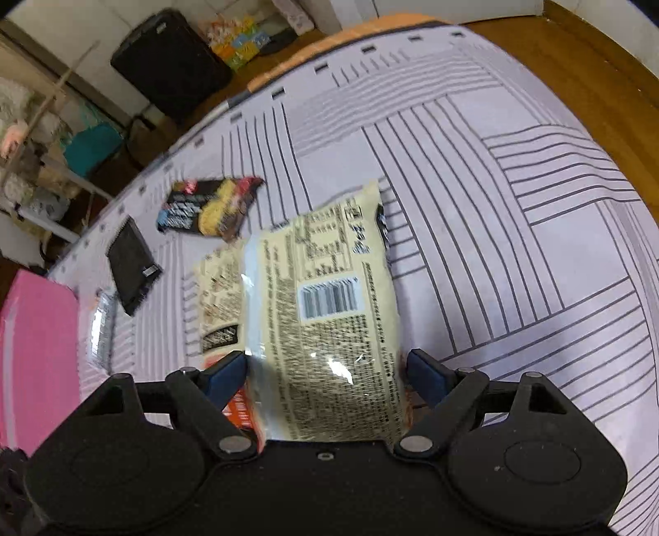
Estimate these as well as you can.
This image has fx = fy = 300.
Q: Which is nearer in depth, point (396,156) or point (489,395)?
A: point (489,395)
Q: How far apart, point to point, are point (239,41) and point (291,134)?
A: 1378 mm
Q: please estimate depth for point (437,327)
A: 151 mm
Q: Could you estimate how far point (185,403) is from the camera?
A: 70 mm
